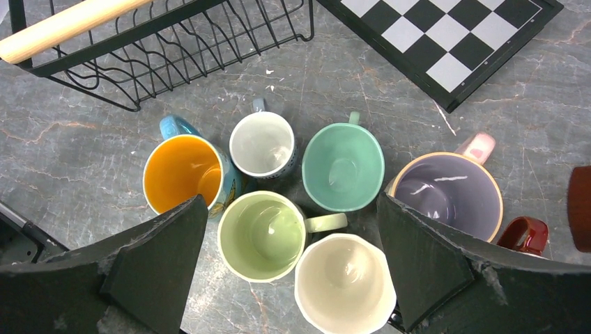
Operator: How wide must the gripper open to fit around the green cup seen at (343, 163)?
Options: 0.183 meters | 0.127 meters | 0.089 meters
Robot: 0.089 meters
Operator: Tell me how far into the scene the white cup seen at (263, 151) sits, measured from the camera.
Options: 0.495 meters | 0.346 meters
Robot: 0.346 meters
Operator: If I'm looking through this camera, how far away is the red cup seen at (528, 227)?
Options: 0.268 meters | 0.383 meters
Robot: 0.268 meters
